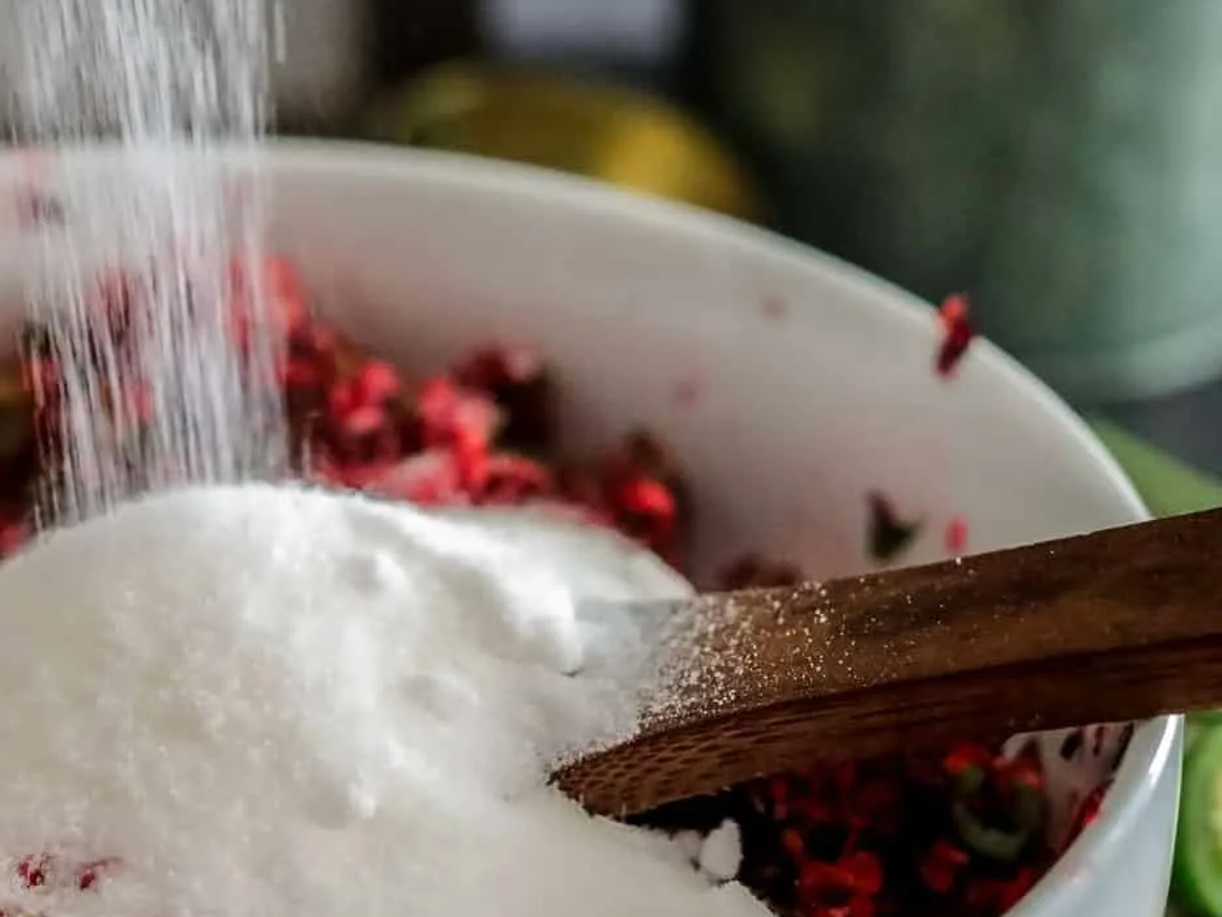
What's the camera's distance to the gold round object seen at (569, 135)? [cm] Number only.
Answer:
66.7
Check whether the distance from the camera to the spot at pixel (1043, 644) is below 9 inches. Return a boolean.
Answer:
false
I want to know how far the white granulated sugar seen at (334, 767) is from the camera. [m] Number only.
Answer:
0.415
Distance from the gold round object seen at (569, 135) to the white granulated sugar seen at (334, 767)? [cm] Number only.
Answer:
26.5
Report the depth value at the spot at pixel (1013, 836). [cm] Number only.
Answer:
43.4
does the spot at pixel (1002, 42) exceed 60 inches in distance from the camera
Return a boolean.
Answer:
false
